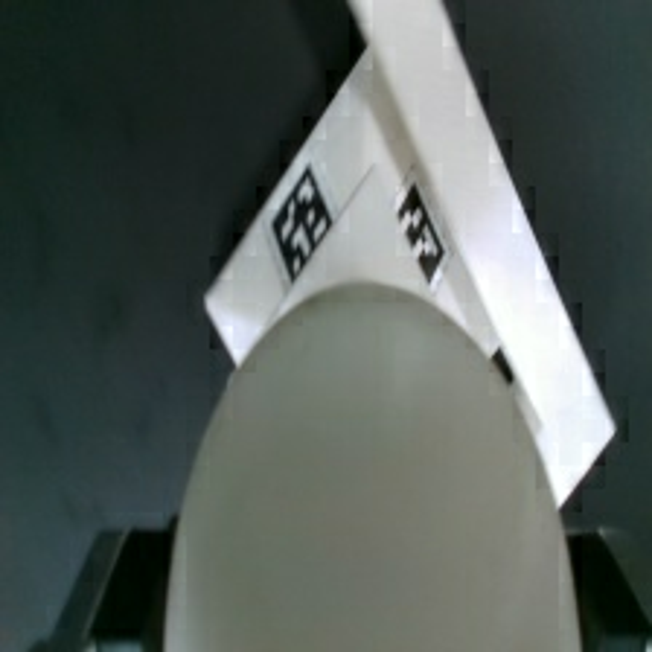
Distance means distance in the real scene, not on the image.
Please give distance of point 27,414 from point 36,167.
Approximately 6.3 centimeters.

From where this photo was taken, how far away is point 190,74?
Maybe 18.3 centimeters.

How far back from the lens is point 97,298?
The depth is 19.8 centimeters.

distance camera point 27,414
20.6 centimeters or so.

Now determine: point 100,449 or point 563,362, which is farther from the camera?
Point 100,449 is the more distant one.

